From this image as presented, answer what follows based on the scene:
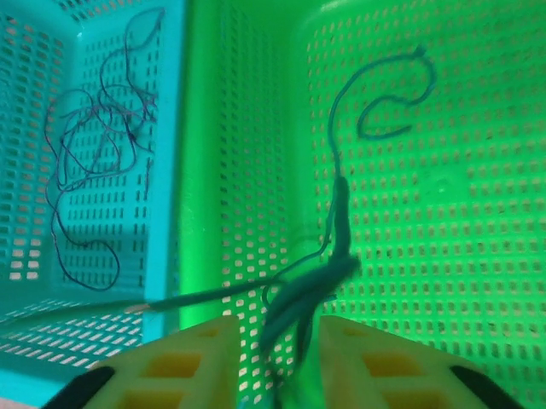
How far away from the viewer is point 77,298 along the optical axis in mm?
306

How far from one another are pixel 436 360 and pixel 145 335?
13.0 cm

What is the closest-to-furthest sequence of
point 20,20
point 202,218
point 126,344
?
1. point 202,218
2. point 126,344
3. point 20,20

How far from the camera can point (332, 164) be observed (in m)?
0.241

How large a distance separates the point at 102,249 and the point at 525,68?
0.353 m

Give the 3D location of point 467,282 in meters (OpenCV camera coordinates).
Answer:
(0.117, 0.045, 0.201)

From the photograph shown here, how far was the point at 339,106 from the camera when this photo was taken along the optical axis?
0.245 m

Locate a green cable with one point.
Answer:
(339, 223)

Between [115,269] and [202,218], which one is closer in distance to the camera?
[202,218]

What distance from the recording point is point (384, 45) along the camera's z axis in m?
0.239

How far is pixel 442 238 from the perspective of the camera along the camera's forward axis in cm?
20.9

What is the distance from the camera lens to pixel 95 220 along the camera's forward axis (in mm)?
317

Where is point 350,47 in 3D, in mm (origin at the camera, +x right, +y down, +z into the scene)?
(57, -120, 248)

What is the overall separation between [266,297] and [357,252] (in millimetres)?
69

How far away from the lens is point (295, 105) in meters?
0.253

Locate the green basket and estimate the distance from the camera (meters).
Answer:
(426, 273), 0.209 meters

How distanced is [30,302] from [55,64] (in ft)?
0.789

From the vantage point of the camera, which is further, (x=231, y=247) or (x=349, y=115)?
(x=349, y=115)

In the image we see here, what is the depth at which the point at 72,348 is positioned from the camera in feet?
0.717
